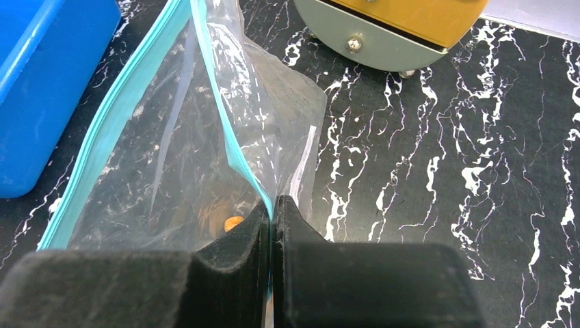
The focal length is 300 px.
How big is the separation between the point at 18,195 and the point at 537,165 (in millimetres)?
686

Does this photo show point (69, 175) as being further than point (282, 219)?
Yes

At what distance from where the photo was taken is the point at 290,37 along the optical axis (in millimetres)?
476

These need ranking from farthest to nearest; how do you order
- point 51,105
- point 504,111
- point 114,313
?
point 504,111 > point 51,105 > point 114,313

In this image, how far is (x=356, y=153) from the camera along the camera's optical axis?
1.342 ft

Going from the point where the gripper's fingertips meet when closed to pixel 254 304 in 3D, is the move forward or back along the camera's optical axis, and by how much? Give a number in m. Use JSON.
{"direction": "back", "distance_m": 0.066}

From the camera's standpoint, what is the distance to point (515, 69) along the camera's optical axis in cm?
45.5

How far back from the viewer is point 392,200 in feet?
1.27

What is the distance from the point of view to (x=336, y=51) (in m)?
0.47

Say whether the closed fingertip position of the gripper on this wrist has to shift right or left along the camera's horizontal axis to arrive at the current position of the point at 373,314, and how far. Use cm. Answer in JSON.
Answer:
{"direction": "right", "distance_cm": 1.7}

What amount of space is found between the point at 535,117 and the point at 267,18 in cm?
43.7

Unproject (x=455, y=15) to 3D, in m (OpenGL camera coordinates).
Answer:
(0.176, 0.162, -0.313)

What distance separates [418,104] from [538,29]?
0.26m

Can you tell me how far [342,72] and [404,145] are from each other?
14.6cm

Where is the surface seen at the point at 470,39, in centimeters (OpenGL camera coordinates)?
(29.1, 20.7, -47.5)

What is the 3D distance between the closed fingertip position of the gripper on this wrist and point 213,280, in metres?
0.10

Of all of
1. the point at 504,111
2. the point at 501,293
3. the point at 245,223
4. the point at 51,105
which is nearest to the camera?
the point at 245,223

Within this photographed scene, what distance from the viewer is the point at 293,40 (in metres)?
0.47

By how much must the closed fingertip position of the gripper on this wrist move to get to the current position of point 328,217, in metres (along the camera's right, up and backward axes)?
(0.057, -0.047, -0.230)

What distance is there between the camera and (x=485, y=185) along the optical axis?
39.3 centimetres

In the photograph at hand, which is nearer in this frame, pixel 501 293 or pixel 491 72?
pixel 501 293

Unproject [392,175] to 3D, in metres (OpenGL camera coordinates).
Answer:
(0.137, -0.011, -0.398)

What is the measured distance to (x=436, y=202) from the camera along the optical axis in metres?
0.39

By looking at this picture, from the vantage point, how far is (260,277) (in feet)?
0.32

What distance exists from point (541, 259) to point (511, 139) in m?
0.16

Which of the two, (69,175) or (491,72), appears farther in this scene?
(491,72)

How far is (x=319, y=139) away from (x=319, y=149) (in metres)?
0.01
